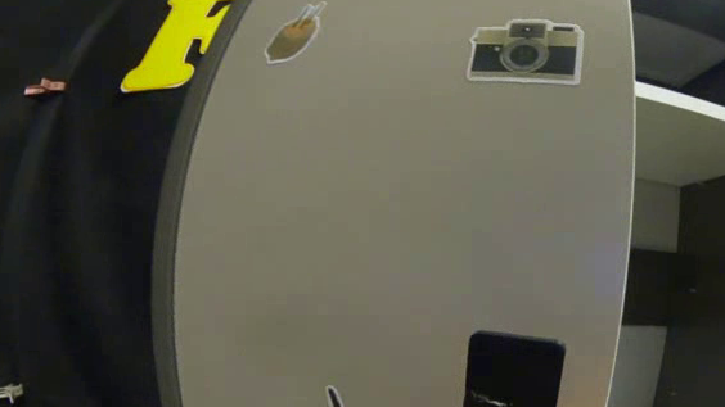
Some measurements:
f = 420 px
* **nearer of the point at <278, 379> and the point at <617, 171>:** point at <617, 171>
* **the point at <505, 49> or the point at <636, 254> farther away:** point at <636, 254>
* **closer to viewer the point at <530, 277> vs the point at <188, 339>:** point at <530, 277>
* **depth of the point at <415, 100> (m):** 0.180
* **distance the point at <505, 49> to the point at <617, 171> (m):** 0.081
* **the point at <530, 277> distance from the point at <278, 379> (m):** 0.122
